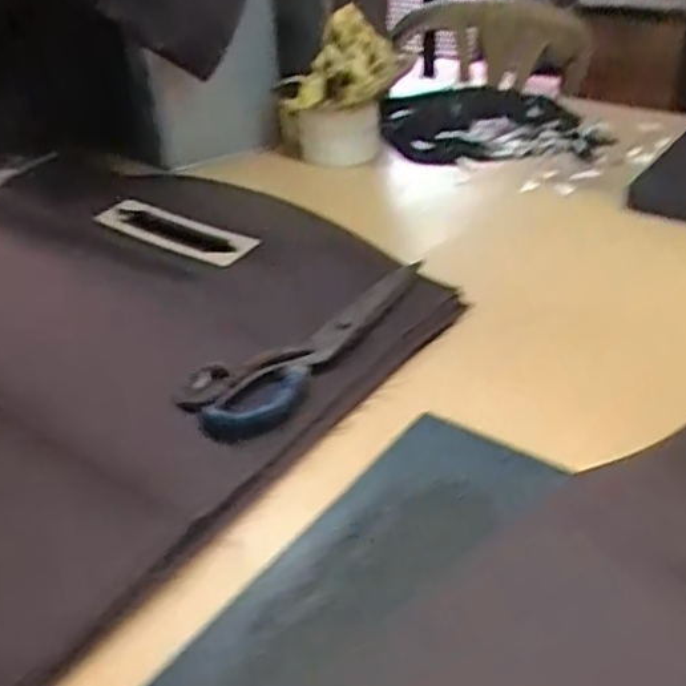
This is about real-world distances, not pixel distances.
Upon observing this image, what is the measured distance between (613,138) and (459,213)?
0.254 metres

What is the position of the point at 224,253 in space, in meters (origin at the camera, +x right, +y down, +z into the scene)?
(-0.093, -0.070, 0.582)

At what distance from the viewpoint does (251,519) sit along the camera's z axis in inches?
15.61

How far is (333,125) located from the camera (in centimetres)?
82.9

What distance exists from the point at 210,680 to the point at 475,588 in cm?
11.8

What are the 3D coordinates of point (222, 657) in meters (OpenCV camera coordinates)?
(-0.049, 0.128, 0.300)

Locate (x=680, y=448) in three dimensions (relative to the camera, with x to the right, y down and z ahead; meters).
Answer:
(0.186, 0.058, 0.406)

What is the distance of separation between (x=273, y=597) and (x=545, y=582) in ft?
0.391

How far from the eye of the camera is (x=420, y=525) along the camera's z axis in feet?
1.161

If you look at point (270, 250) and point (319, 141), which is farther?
point (319, 141)

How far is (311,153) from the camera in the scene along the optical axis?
0.849 m

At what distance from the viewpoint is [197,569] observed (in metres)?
0.371

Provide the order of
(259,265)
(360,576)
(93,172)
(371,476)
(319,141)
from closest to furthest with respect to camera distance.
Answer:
(360,576) < (371,476) < (259,265) < (93,172) < (319,141)

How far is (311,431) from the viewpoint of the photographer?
1.478ft

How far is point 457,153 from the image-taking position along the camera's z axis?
83.4 centimetres

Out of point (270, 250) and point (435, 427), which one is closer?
point (435, 427)

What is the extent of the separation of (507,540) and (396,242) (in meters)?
0.461

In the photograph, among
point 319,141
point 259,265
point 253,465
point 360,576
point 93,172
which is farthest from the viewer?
point 319,141

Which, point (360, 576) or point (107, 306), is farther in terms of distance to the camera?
point (107, 306)

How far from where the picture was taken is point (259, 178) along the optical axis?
838 millimetres

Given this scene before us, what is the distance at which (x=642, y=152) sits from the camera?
0.807m

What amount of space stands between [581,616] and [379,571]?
0.292 feet

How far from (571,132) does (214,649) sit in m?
0.744
